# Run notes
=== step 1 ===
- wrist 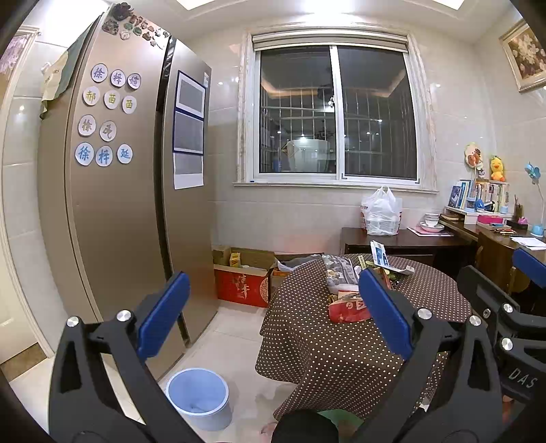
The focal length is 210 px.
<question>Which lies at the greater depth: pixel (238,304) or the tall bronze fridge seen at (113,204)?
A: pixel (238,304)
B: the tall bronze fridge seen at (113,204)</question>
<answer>A</answer>
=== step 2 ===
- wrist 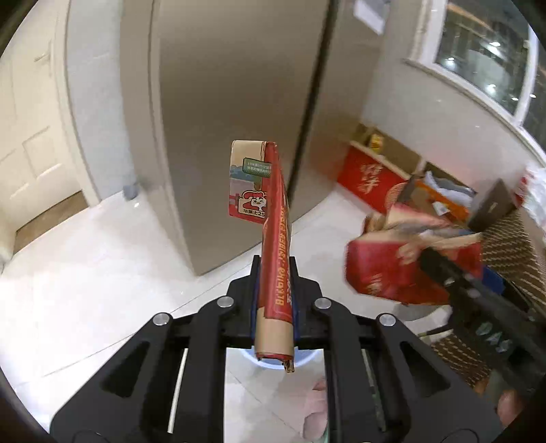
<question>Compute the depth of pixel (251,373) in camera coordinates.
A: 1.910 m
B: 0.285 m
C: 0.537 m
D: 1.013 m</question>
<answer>C</answer>
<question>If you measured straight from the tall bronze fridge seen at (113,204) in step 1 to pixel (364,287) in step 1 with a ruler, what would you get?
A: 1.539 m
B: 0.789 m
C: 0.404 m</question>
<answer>B</answer>
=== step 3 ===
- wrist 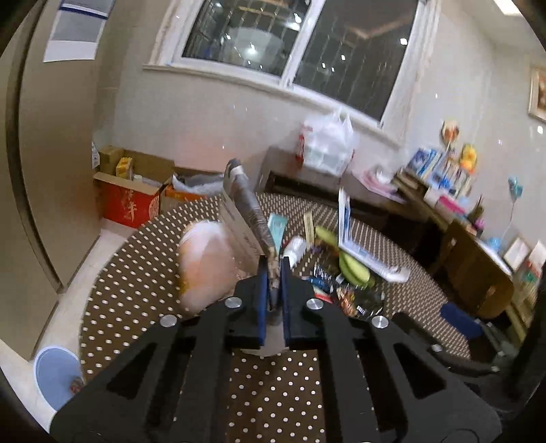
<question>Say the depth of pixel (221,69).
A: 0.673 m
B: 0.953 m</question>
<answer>B</answer>
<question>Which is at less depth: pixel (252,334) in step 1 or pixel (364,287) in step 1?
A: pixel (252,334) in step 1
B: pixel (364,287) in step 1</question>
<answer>B</answer>
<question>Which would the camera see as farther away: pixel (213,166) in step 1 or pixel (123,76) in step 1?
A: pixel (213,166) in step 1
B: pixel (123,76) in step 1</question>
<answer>A</answer>
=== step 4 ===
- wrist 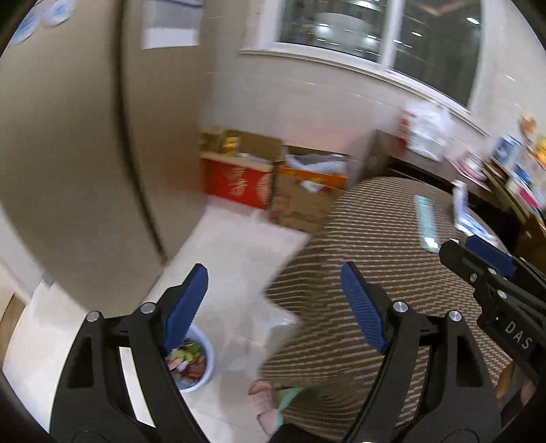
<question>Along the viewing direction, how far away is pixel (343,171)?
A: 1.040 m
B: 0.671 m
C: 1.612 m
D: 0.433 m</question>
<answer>A</answer>
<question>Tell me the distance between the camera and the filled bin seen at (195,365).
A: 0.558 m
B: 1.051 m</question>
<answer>A</answer>
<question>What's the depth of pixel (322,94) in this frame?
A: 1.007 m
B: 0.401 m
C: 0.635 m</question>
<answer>A</answer>
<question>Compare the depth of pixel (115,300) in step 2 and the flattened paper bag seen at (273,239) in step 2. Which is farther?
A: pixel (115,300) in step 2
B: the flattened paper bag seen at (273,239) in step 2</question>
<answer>A</answer>
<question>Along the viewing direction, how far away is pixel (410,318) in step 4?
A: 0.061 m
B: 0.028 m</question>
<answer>A</answer>
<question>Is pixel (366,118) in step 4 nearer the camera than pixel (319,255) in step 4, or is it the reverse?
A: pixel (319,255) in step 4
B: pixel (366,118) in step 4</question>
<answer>A</answer>
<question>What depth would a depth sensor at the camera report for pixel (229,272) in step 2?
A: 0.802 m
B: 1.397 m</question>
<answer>A</answer>
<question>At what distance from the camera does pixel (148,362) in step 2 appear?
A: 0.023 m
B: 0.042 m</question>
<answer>B</answer>
